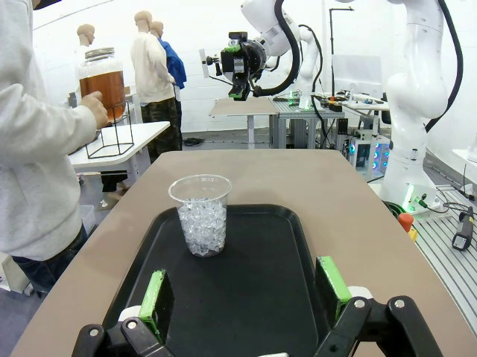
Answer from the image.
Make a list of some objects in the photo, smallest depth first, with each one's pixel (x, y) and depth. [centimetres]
1. black plastic tray: [258, 297]; 33.3 cm
2. clear plastic cup: [201, 200]; 36.3 cm
3. orange plastic cap: [406, 220]; 52.2 cm
4. white table: [463, 153]; 89.3 cm
5. black wire stand: [97, 149]; 93.9 cm
6. white table: [142, 134]; 108.5 cm
7. mannequin: [155, 90]; 207.0 cm
8. mannequin: [111, 181]; 232.9 cm
9. mannequin: [176, 67]; 242.3 cm
10. white table: [253, 106]; 252.5 cm
11. white table: [370, 111]; 257.1 cm

